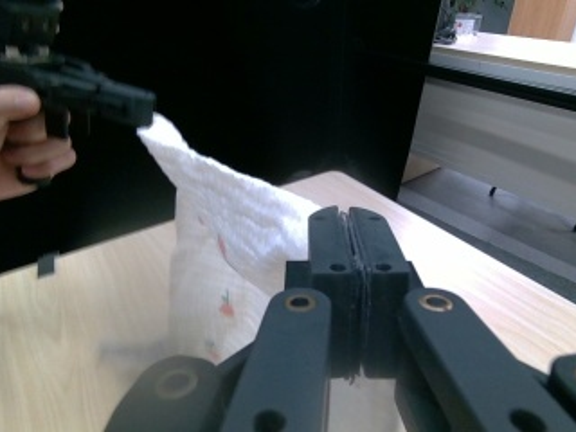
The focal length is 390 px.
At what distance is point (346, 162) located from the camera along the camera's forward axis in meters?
1.30

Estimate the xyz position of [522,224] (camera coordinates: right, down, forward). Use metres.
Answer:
(1.062, 0.037, 1.705)

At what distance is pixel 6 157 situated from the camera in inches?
13.02

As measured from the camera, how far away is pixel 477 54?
4.148 feet

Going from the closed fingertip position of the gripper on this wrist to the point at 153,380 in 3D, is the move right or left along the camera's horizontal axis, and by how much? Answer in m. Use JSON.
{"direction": "left", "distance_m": 0.033}

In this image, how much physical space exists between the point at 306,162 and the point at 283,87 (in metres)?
0.25

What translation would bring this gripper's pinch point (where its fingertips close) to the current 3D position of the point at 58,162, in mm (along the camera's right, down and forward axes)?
(-212, -52, 235)

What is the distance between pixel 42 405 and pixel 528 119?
1553 mm

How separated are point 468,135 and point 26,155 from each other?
1602 mm

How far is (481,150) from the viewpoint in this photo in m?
1.55

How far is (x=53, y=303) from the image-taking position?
1.650 feet

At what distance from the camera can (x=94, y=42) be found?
831mm

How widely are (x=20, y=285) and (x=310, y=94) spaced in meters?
0.85

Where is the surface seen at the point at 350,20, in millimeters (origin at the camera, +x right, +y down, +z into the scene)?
(177, -555, 1099)

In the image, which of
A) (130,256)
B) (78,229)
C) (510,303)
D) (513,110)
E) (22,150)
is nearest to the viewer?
(22,150)

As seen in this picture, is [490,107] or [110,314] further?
[490,107]

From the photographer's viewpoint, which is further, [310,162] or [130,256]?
[310,162]

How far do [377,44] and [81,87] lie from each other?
1.06 metres

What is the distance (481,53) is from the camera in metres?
1.28

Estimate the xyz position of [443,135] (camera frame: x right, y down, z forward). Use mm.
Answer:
(687, -353, 1686)

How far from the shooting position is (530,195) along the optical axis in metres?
1.44

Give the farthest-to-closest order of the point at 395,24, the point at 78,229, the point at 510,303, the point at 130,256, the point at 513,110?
the point at 513,110 → the point at 395,24 → the point at 78,229 → the point at 130,256 → the point at 510,303

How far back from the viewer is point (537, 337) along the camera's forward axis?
1.378 ft

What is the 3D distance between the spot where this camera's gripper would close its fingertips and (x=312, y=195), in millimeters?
607

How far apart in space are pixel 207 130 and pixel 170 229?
0.47 metres

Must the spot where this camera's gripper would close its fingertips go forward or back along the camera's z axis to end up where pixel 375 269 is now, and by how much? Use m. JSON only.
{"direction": "back", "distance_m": 0.034}
